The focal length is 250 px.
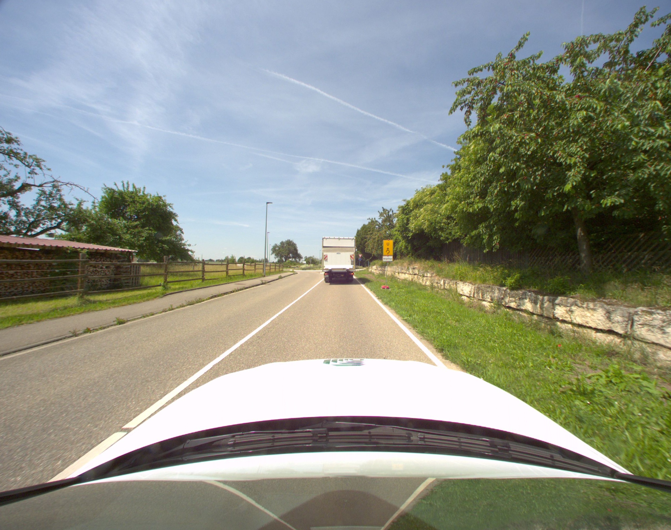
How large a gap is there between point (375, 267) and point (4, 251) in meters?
32.3

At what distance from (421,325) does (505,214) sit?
14.8 feet

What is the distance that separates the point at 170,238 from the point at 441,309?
28413 millimetres

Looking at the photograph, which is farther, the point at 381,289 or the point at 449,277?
the point at 381,289

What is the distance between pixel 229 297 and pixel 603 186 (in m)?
12.8

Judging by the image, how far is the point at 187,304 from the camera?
31.2 feet

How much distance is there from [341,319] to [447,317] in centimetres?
312

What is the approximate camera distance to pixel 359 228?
5438 cm

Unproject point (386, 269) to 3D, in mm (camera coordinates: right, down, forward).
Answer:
(5105, 587, 27756)

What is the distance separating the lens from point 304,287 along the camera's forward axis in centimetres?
1724

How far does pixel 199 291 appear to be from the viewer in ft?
42.4

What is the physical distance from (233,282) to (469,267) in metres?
15.3

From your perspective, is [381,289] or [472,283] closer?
[472,283]

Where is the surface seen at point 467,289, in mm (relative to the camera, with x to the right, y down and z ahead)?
(5004, 1023, 9860)

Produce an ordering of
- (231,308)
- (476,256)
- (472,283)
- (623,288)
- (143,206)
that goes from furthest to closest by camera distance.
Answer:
(143,206)
(476,256)
(472,283)
(231,308)
(623,288)

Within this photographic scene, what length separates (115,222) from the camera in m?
19.0

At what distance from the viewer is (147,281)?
16.0 m

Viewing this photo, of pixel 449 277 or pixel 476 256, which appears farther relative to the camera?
pixel 476 256

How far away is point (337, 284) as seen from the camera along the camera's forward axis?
66.8 feet

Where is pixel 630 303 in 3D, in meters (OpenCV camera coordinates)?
(5.07, 0.69, 4.38)

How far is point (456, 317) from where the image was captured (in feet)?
23.9

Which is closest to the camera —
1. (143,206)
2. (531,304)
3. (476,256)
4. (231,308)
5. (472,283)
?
(531,304)

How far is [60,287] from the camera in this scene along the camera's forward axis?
35.9ft
